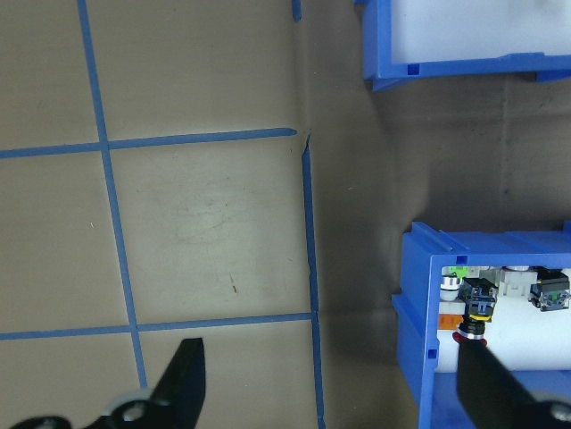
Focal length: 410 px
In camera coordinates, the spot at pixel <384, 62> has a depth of 15.3 in.
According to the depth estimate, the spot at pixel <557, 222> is 20.1 in from the camera.
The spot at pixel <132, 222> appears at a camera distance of 20.3 in.
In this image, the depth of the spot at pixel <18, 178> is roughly 19.8 in.
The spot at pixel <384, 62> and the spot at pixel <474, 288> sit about 10.5 in from each other.
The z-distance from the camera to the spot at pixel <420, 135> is 19.3 in.
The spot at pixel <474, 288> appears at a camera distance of 18.3 in.
